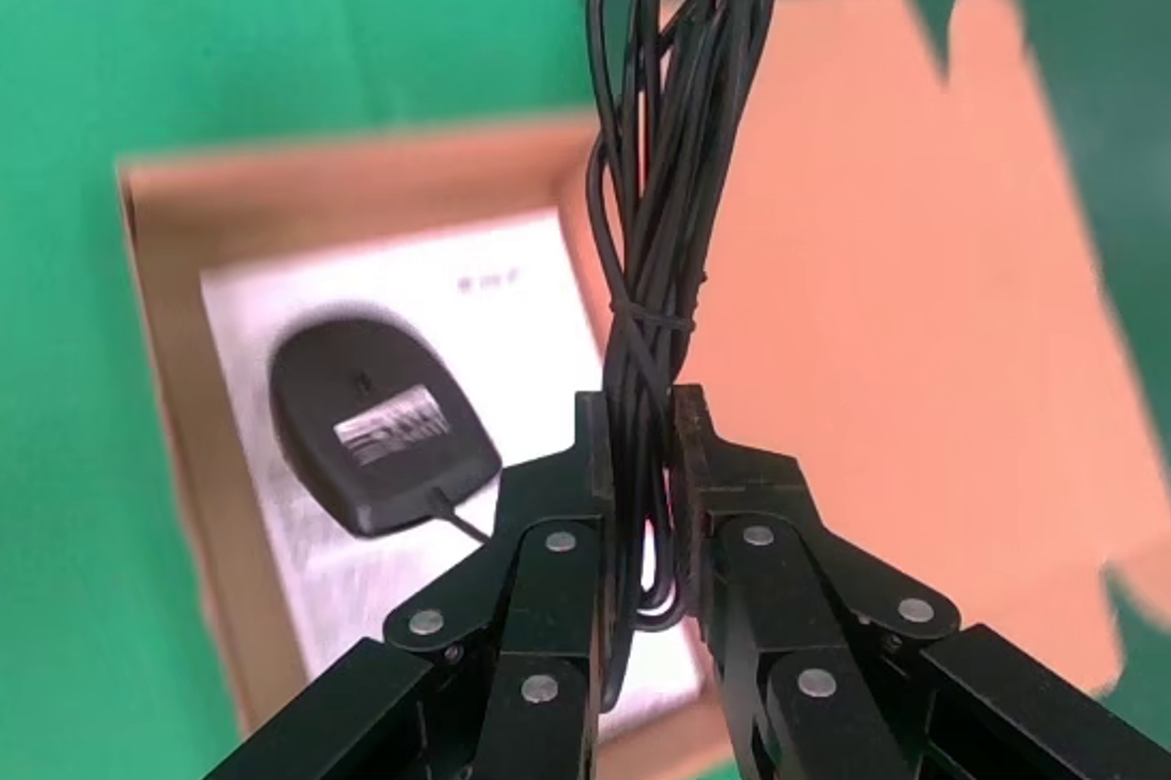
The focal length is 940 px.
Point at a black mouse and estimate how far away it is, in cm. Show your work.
Pixel: (392, 454)
Edges: (313, 326), (432, 516)
Span in the image = √((432 − 313)² + (516 − 326)²) = 224 px
Physical span ≈ 8.2 cm
Depth = focal length × physical span / span in the image = 940 × 8.2 / 224 = 34.4 cm
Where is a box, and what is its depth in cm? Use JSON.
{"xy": [907, 353], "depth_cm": 39.7}
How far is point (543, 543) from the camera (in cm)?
11.4
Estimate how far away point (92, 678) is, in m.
0.306
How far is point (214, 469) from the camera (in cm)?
33.1
